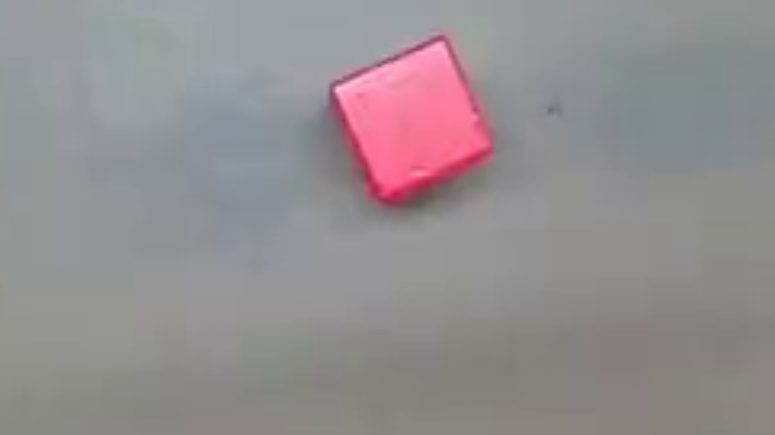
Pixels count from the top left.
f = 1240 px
Prompt: narrower than 0.077 m, the red cube?
1: No
2: Yes
Response: 2

